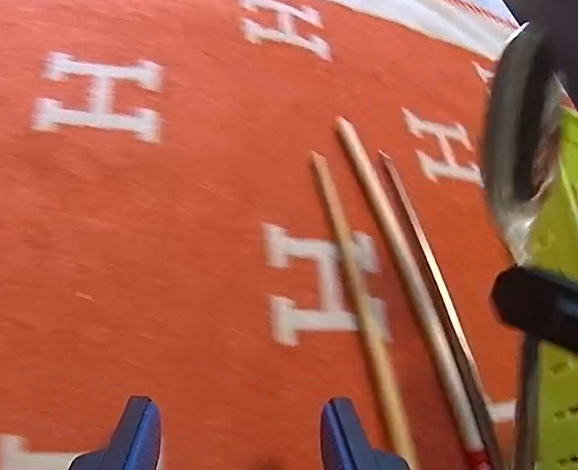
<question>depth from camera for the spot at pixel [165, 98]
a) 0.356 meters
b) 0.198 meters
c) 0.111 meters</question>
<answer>b</answer>
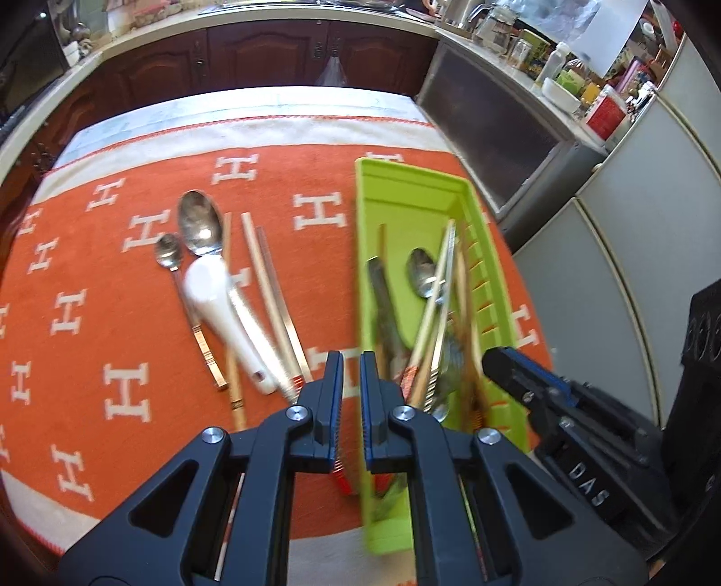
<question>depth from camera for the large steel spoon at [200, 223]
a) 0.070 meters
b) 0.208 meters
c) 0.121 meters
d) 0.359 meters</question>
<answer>b</answer>
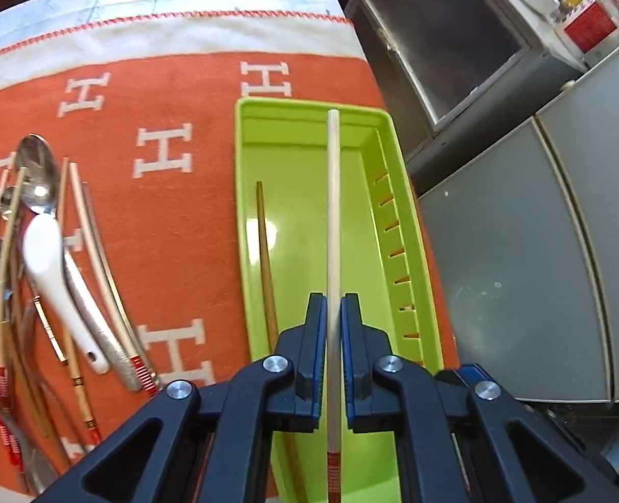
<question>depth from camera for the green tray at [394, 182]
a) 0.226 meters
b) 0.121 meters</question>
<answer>a</answer>
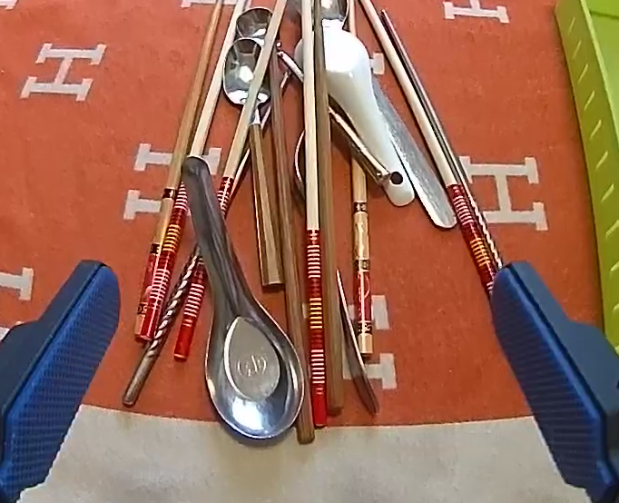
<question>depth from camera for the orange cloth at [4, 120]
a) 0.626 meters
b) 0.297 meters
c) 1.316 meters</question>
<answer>b</answer>
